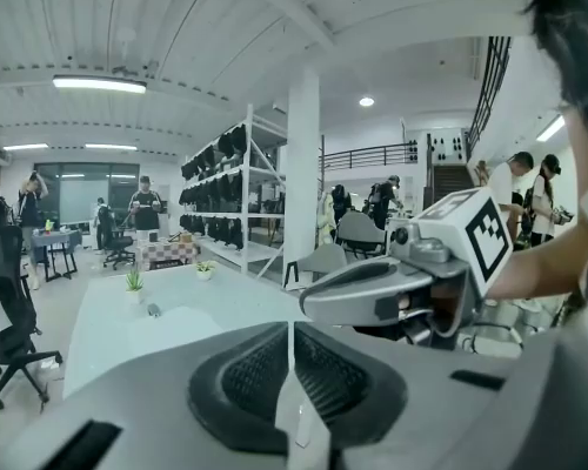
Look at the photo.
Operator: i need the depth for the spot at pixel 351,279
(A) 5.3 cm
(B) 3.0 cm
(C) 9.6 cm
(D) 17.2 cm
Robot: D
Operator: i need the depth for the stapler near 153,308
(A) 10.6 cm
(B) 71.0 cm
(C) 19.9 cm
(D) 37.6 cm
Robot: D
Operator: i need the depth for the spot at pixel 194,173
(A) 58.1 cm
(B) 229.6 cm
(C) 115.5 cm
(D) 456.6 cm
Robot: B
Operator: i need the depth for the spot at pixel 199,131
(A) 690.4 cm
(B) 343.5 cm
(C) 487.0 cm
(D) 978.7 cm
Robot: B
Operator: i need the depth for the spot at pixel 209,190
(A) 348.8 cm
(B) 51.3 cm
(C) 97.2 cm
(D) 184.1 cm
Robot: D
